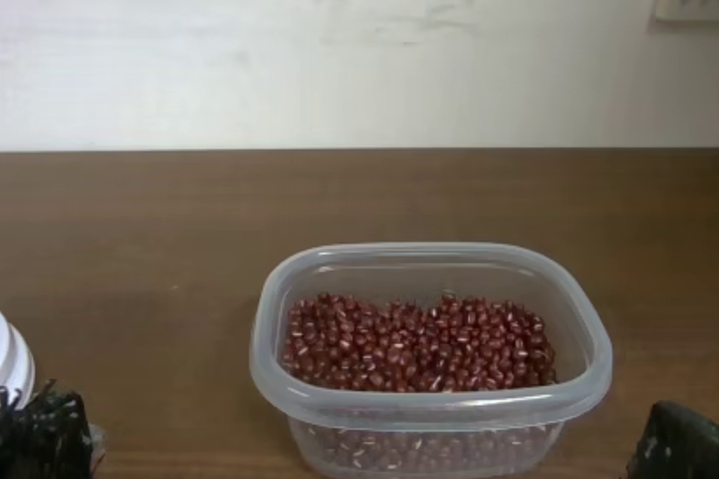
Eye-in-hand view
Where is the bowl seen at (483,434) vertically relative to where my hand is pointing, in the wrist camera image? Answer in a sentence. Jog 117 mm down.
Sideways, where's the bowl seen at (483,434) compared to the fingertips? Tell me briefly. 48 mm right, roughly.
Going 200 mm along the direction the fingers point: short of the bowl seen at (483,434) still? no
